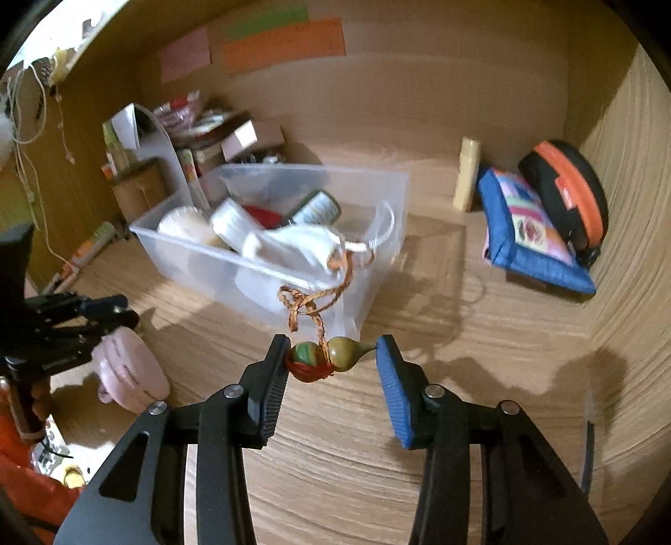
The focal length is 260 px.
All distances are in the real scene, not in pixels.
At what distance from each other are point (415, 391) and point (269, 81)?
436 millimetres

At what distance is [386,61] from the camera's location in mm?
249

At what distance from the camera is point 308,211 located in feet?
0.816

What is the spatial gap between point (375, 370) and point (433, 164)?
0.302 meters

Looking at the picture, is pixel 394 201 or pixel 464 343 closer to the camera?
pixel 464 343

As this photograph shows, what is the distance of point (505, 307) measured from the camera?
0.646 ft

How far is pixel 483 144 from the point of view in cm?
27.9

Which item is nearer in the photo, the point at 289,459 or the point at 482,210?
the point at 289,459

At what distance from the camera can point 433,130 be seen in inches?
11.66

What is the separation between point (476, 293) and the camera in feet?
0.701

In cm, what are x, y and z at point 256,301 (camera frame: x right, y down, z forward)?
(-5.6, 1.7, 18.6)

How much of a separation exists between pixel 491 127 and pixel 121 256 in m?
0.581

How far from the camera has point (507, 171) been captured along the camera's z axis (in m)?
0.265

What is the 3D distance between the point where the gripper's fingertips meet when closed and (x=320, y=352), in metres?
0.017

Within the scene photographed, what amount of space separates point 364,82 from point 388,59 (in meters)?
0.051

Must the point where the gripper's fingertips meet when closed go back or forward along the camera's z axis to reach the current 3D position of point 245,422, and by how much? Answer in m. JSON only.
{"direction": "back", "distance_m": 0.064}

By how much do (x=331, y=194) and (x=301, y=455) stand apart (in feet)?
0.821

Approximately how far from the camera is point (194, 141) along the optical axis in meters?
0.308

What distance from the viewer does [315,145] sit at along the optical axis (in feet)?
1.217

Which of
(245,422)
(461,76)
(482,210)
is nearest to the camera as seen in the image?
(245,422)

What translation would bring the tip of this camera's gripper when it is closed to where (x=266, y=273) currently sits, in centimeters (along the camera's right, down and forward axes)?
(-3.8, -3.9, 1.3)

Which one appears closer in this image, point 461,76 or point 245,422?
point 245,422

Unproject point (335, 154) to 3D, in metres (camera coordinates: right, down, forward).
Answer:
(0.006, -0.193, 0.371)

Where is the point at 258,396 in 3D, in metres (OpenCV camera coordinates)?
(-0.023, 0.037, 0.073)

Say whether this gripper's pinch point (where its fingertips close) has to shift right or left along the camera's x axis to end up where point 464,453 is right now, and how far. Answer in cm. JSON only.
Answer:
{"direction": "right", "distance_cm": 3.1}

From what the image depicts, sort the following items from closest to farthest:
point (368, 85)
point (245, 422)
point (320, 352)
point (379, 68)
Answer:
point (245, 422), point (320, 352), point (379, 68), point (368, 85)

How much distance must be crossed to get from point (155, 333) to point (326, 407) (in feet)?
0.582
